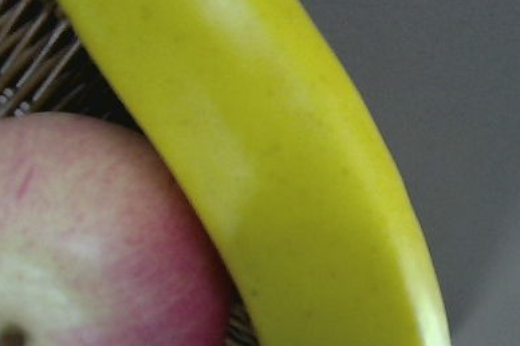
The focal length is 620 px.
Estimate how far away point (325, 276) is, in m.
0.121
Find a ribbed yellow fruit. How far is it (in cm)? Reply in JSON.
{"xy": [180, 7], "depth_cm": 11.1}
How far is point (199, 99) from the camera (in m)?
0.114
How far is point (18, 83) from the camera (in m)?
0.184
